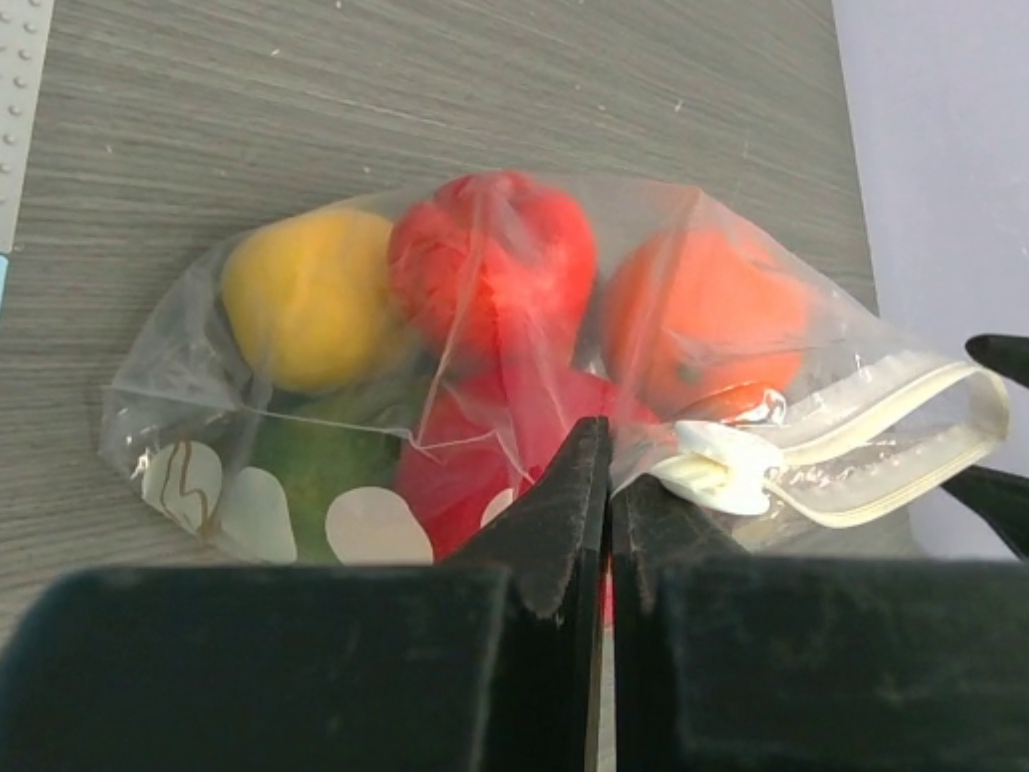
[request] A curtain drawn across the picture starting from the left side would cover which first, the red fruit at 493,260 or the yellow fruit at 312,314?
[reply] the yellow fruit
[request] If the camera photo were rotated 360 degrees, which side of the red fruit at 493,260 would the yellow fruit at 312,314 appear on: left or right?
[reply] left
